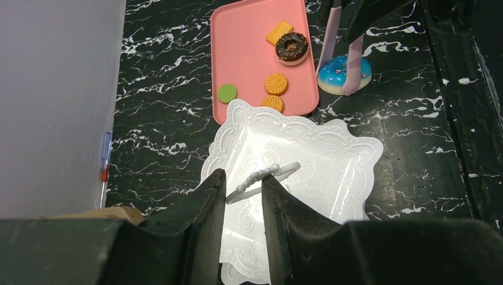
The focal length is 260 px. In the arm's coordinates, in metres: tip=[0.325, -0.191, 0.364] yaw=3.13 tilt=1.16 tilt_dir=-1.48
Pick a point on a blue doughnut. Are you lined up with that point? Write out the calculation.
Blue doughnut: pixel (330, 74)
Where the gripper would land, going straight down: (291, 204)
Error right in the image ≈ 0.071 m
Error up in the image ≈ 0.150 m
Image right, in the arm's axes = (cos(yaw), sin(yaw)) = (cos(3.13), sin(3.13)) = (-1.000, 0.012)
Image up, in the arm's axes = (-sin(yaw), cos(yaw)) = (-0.012, -1.000)
Move = error right × image right + error up × image up = 0.071 × (-1.000, 0.012) + 0.150 × (-0.012, -1.000) = (-0.073, -0.149) m
Target = tip + move = (0.325, -0.191) + (-0.073, -0.149) = (0.252, -0.340) m
Length of the move = √((-0.073)² + (-0.149)²) = 0.166 m
Lined up (within 0.02 m)? 0.166 ≥ 0.02, so no
